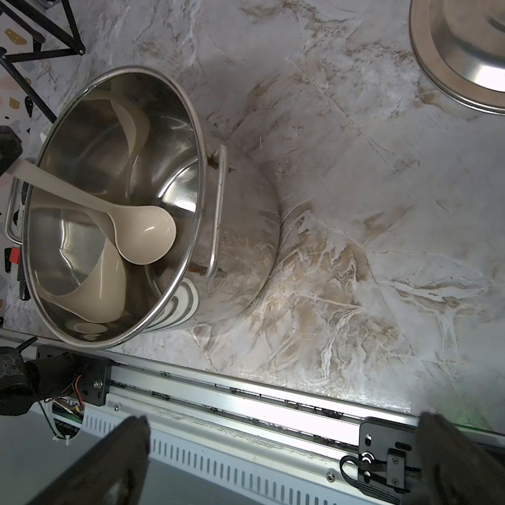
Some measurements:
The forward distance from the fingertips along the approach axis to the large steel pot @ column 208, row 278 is 0.173 m.
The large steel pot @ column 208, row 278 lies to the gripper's left.
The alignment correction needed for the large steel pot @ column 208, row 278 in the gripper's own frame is 0.073 m left and 0.046 m down.
